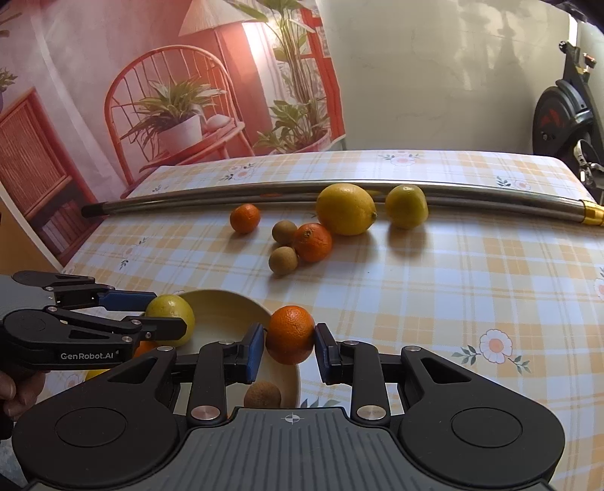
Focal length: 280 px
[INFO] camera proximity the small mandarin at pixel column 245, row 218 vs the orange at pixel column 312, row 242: orange
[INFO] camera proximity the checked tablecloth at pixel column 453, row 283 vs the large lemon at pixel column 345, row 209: checked tablecloth
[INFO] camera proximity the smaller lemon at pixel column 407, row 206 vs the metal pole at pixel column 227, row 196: smaller lemon
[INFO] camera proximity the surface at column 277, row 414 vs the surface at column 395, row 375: surface at column 277, row 414
